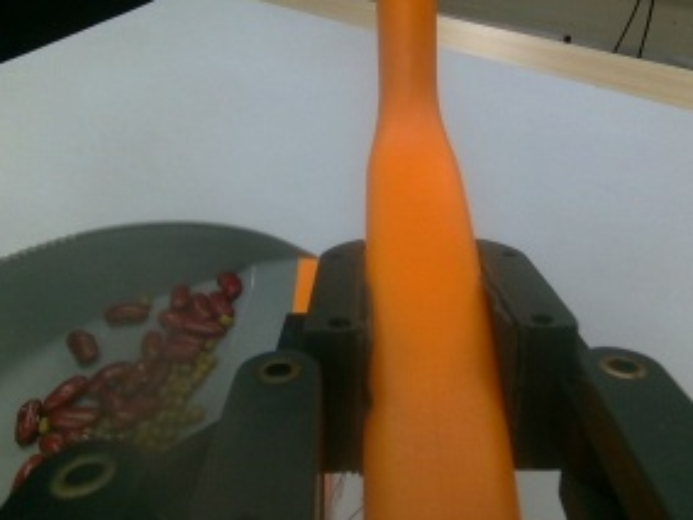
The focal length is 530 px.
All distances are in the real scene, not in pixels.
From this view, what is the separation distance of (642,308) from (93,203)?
26.5 centimetres

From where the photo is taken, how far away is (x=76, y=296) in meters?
0.21

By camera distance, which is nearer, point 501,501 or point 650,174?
point 501,501

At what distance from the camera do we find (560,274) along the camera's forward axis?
0.22 m

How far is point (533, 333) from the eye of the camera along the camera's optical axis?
0.247 ft

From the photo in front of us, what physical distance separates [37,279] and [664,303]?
0.25m

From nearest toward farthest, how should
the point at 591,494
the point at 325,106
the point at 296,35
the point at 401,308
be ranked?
the point at 591,494
the point at 401,308
the point at 325,106
the point at 296,35

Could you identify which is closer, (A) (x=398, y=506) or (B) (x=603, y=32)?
(A) (x=398, y=506)

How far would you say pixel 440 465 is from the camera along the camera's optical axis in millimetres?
75

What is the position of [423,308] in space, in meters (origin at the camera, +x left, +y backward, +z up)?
(-0.013, -0.092, -0.008)

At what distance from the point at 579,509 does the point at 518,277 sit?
0.124 ft

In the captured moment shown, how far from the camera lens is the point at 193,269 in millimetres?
230

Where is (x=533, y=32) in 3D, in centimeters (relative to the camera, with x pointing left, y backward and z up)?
(-50.4, -139.2, 61.1)

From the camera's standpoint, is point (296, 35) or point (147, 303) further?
point (296, 35)

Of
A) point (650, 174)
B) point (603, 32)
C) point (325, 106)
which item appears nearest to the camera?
point (650, 174)

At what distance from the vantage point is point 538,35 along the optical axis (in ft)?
4.55

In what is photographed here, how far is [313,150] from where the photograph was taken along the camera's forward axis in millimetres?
302

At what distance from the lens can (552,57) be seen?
0.40 meters

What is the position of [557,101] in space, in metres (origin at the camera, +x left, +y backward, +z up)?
(-0.130, -0.319, 0.098)

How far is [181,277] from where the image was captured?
228 mm

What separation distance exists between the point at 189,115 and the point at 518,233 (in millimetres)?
219

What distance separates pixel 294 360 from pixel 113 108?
0.33 m

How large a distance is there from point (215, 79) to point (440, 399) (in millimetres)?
345
